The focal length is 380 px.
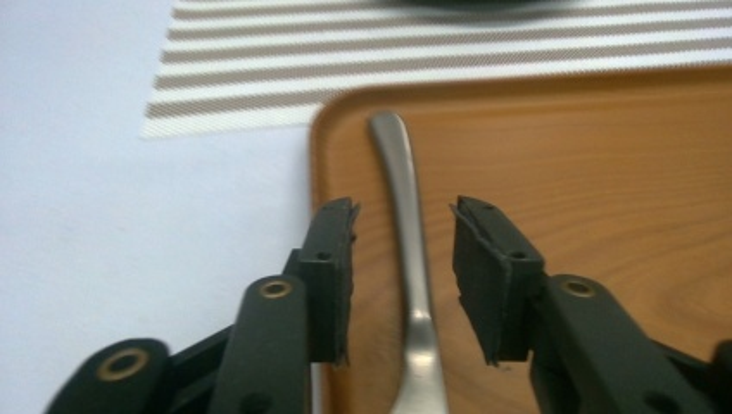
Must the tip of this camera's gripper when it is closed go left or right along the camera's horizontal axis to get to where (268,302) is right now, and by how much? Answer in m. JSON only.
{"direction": "left", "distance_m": 0.028}

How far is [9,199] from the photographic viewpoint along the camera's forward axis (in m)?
0.16

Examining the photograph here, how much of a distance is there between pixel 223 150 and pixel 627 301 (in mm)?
185

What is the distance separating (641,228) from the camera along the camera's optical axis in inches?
6.30

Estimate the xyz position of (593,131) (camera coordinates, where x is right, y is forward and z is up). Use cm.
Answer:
(11.6, 19.2, 3.8)

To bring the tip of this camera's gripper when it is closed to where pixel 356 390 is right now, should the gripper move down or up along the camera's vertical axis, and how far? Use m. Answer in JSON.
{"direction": "down", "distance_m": 0.053}

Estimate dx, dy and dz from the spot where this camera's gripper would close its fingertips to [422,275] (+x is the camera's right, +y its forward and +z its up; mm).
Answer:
(11, 26, -18)

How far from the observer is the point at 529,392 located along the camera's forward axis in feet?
0.40

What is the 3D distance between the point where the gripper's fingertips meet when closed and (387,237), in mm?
41

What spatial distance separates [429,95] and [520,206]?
0.244 ft

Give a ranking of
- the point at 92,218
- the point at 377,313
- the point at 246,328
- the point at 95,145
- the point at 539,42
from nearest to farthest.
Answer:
the point at 246,328 < the point at 377,313 < the point at 92,218 < the point at 95,145 < the point at 539,42

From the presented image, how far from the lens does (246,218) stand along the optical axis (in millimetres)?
162

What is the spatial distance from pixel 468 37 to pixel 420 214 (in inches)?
5.74

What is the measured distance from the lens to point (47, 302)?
0.457 ft

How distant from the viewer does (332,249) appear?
8.4 centimetres

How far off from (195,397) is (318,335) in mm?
26

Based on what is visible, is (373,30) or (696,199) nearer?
(696,199)

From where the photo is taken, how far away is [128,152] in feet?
0.59

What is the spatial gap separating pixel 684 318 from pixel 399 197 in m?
0.12

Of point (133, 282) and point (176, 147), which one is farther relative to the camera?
point (176, 147)

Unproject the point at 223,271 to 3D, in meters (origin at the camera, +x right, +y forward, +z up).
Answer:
(-0.057, 0.148, -0.026)

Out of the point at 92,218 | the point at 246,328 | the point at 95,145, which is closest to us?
the point at 246,328

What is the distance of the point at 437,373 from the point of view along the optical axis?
4.73 inches

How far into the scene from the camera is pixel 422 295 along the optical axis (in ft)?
0.44

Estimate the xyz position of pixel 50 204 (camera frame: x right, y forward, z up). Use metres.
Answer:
(-0.139, 0.163, 0.001)

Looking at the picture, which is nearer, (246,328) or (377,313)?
(246,328)

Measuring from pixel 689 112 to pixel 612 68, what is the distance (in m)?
0.05
